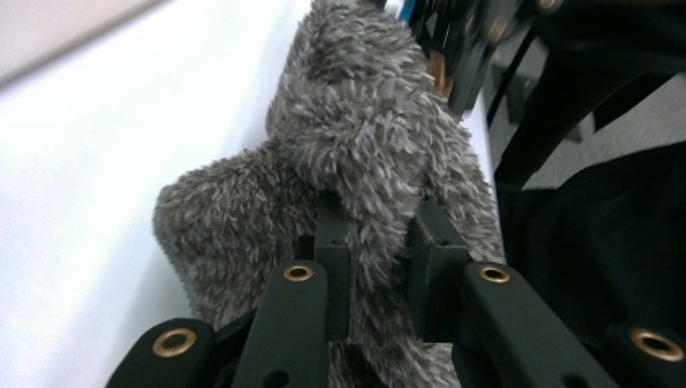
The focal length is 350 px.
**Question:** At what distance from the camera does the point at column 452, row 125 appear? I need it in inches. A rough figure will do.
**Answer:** About 4 in

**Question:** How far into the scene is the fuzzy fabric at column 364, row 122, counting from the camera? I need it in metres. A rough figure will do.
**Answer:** About 0.09 m

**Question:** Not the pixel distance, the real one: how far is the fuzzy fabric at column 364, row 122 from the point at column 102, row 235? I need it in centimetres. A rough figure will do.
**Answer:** About 17 cm

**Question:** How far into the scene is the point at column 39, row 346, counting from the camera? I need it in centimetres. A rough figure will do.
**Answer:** About 16 cm

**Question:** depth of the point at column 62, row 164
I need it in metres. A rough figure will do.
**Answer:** About 0.20 m

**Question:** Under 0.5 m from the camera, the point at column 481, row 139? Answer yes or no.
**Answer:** Yes

